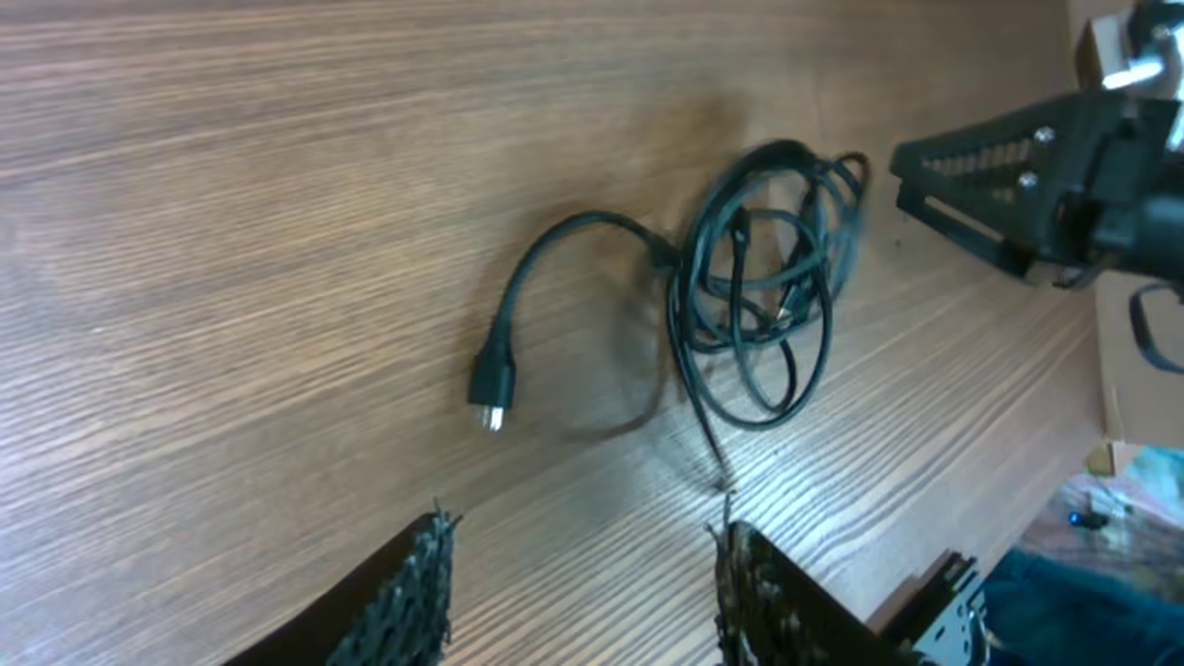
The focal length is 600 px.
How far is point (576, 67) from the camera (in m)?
0.315
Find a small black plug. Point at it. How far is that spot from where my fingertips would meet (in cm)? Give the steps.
Where the fingertips would meet: at (586, 547), depth: about 9.5 cm
Small black plug: at (491, 382), depth: about 28.1 cm
Ahead = object depth - fingertip depth = 28.1 - 9.5 = 18.6 cm
Right of the fingertips: about -4.7 cm
Down from the fingertips: about -1.2 cm
Distance = sqrt(ahead^2 + right^2 + down^2) = sqrt(18.6^2 + (-4.7)^2 + (-1.2)^2) = 19.2 cm
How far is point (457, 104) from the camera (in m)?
0.280
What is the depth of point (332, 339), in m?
0.253
